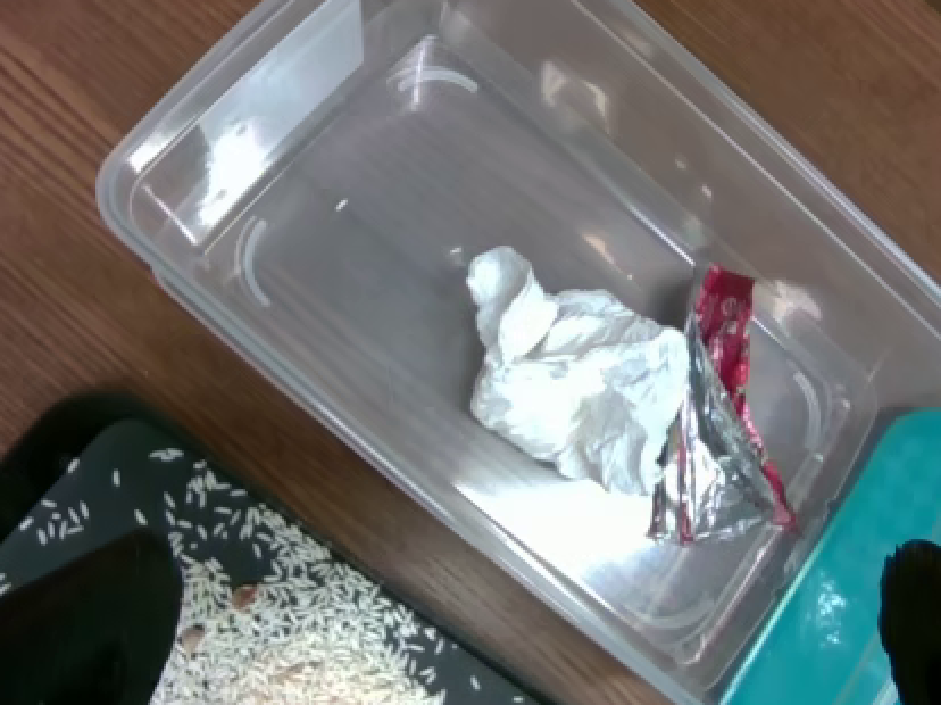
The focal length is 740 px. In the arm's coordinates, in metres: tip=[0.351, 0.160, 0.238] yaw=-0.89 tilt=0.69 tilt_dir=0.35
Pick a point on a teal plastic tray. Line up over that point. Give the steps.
Teal plastic tray: at (817, 672)
Going straight down, the gripper lands at: (389, 487)
Error right in the picture ~ 0.208 m
Error up in the picture ~ -0.089 m
Picture right, in the arm's axes = (cos(yaw), sin(yaw)) = (cos(-0.89), sin(-0.89)) = (0.629, -0.777)
Picture up, in the arm's axes = (-sin(yaw), cos(yaw)) = (0.777, 0.629)
Move = error right * picture right + error up * picture up = 0.208 * (0.629, -0.777) + (-0.089) * (0.777, 0.629) = (0.062, -0.218) m
Target = tip + move = (0.351, 0.160) + (0.062, -0.218) = (0.413, -0.058) m
Length of the move = sqrt(0.062**2 + (-0.218)**2) = 0.227 m
Lined up to begin with (within 0.02 m)? 0.227 >= 0.02, so no
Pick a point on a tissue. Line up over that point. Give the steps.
Tissue: at (585, 365)
Going straight down, the gripper lands at: (389, 487)
Error right in the picture ~ 0.076 m
Error up in the picture ~ 0.053 m
Picture right, in the arm's axes = (cos(yaw), sin(yaw)) = (cos(-0.89), sin(-0.89)) = (0.629, -0.777)
Picture up, in the arm's axes = (-sin(yaw), cos(yaw)) = (0.777, 0.629)
Move = error right * picture right + error up * picture up = 0.076 * (0.629, -0.777) + 0.053 * (0.777, 0.629) = (0.089, -0.026) m
Target = tip + move = (0.351, 0.160) + (0.089, -0.026) = (0.440, 0.134) m
Length of the move = sqrt(0.089**2 + (-0.026)**2) = 0.093 m
Lined up to begin with (within 0.02 m)? 0.093 >= 0.02, so no
